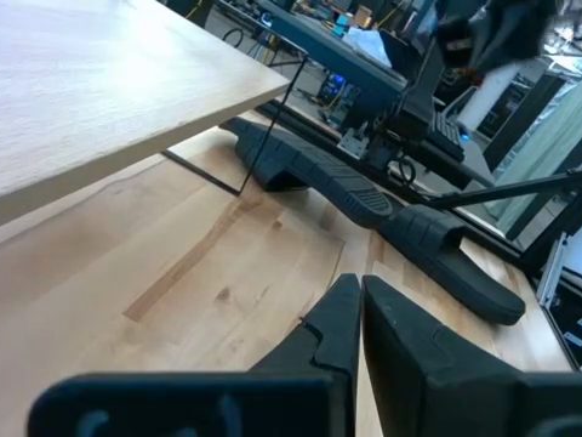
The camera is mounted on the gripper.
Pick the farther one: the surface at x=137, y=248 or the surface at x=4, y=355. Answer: the surface at x=137, y=248
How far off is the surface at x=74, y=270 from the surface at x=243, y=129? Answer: around 27.3 centimetres
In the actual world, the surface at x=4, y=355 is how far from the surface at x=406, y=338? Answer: around 21.5 centimetres
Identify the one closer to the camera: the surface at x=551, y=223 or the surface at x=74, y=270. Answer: the surface at x=74, y=270
